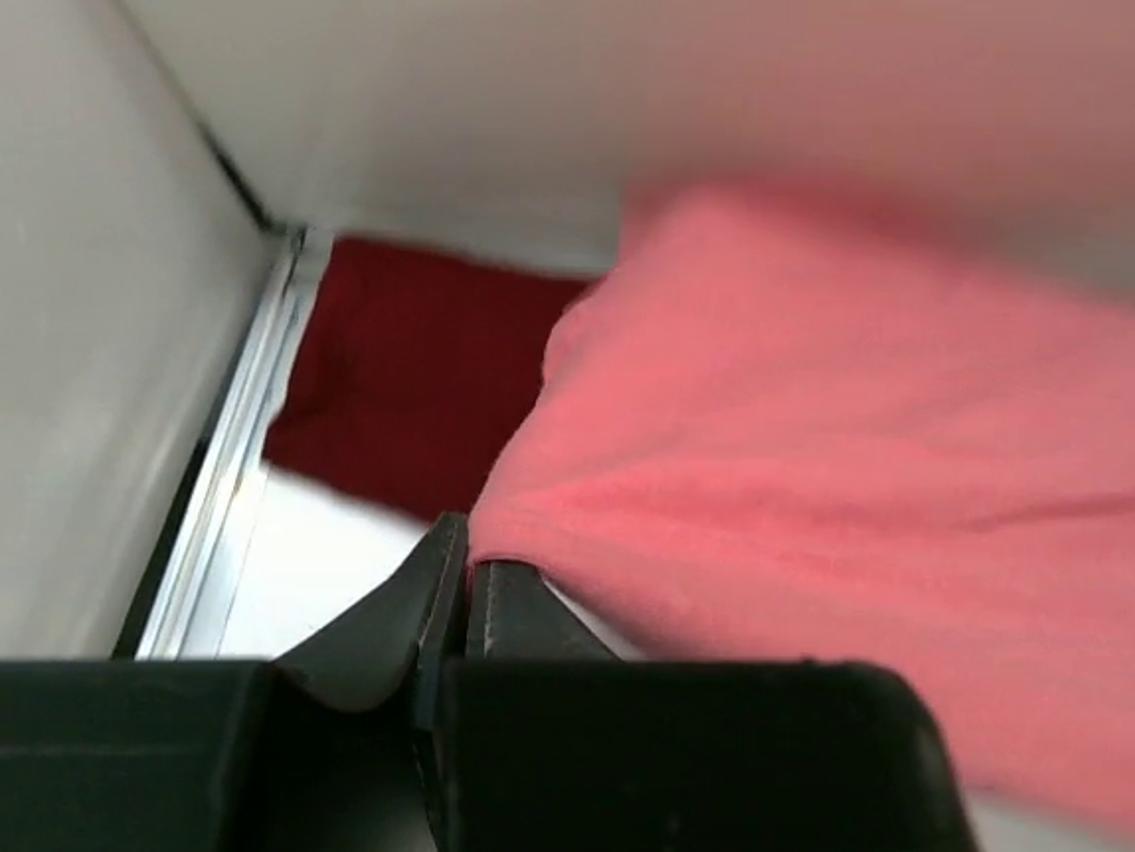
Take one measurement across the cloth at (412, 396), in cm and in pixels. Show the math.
Physical size ≈ 18.6 cm
Endpoints: (376, 502), (461, 259)
Size in the image = √((461 − 376)² + (502 − 259)²) = 257 px
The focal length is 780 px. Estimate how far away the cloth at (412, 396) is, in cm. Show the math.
Depth = focal length × physical size / size in the image = 780 × 18.6 / 257 = 56.5 cm
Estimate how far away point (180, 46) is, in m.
0.490
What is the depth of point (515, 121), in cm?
49.0
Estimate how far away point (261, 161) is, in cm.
59.1
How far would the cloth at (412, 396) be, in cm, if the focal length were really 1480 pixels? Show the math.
Depth = focal length × physical size / size in the image = 1480 × 18.6 / 257 = 107.1 cm
